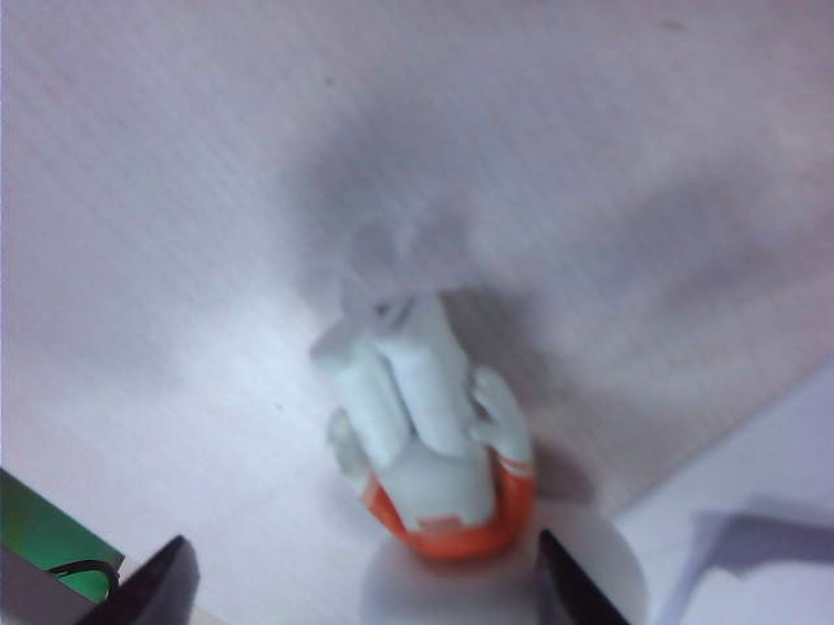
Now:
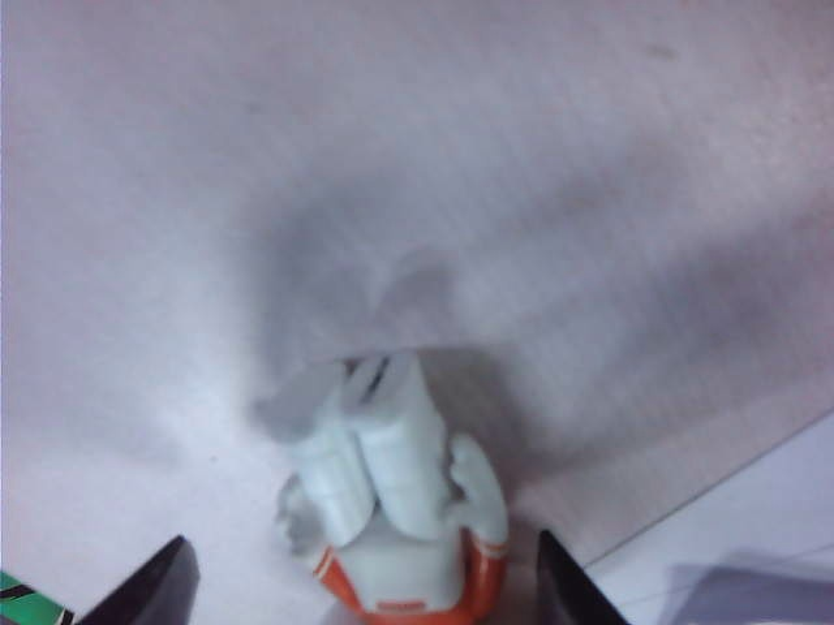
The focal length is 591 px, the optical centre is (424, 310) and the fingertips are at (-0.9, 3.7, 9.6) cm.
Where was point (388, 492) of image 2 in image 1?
[419, 414]
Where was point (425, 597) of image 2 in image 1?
[458, 511]
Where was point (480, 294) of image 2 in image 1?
[495, 238]
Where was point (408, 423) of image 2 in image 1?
[432, 349]
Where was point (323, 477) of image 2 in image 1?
[363, 403]
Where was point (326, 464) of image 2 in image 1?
[365, 391]
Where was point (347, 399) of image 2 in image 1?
[378, 328]
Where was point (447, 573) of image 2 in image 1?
[477, 489]
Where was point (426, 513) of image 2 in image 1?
[454, 431]
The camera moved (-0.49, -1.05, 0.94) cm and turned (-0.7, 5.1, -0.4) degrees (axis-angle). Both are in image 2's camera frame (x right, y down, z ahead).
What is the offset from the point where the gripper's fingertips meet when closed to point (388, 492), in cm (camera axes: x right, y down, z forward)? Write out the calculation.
Same point in image 1: (419, 414)
Lens distortion: small
With the camera's turn undone = (419, 414) rotated by (0.7, -5.1, 0.4) degrees = (366, 407)
Disparity in y = 407 − 492 = -85 px
Pixels from centre = 407 − 310 = 97 px
Depth = (focal length × move down − pixels from centre × move ahead) / disparity = (591 × (-1.05) − 97 × 0.94) / (-85) = (-620.55 − 91.18) / (-85) = -711.73 / (-85) = 8.4 cm
Right of the camera = (x − centre x) × depth / focal length = (388 − 424) × 8.4 / 591 = -0.5 cm
Down from the camera = (y − centre y) × depth / focal length = (492 − 310) × 8.4 / 591 = 2.6 cm
From the fingertips = (right, down, depth) − fingertips = (-0.5, 2.6, 8.4) − (-0.9, 3.7, 9.6) = (0.4, -1.1, -1.2) cm
If I closed now, would that point be between the fingertips? maybe
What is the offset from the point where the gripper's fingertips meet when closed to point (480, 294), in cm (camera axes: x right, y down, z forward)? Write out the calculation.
Same point in image 1: (495, 238)
Lens distortion: small
With the camera's turn undone = (495, 238) rotated by (0.7, -5.1, 0.4) degrees = (443, 231)
Disparity in y = 231 − 294 = -63 px
Pixels from centre = 231 − 310 = -79 px
Depth = (focal length × move down − pixels from centre × move ahead) / disparity = (591 × (-1.05) − (-79) × 0.94) / (-63) = (-620.55 − (-74.26)) / (-63) = -546.29 / (-63) = 8.7 cm
Right of the camera = (x − centre x) × depth / focal length = (480 − 424) × 8.7 / 591 = 0.8 cm
Down from the camera = (y − centre y) × depth / focal length = (294 − 310) × 8.7 / 591 = -0.2 cm
From the fingertips = (right, down, depth) − fingertips = (0.8, -0.2, 8.7) − (-0.9, 3.7, 9.6) = (1.7, -3.9, -0.9) cm
If I closed now, would that point be between the fingertips? no
